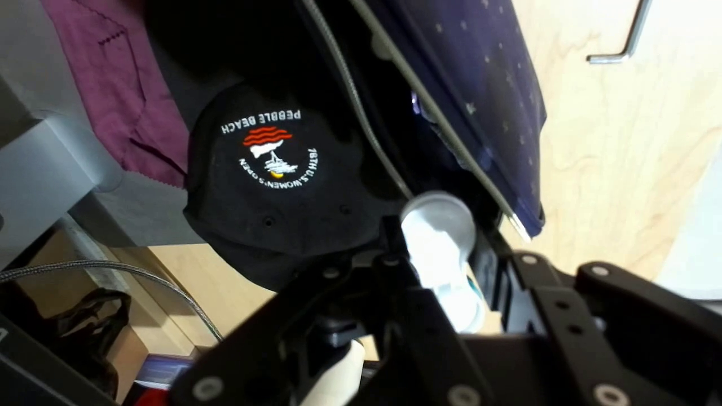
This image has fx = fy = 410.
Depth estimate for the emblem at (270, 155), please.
25.5cm
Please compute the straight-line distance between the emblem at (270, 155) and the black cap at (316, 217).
5.4cm
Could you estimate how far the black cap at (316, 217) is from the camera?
28.1cm
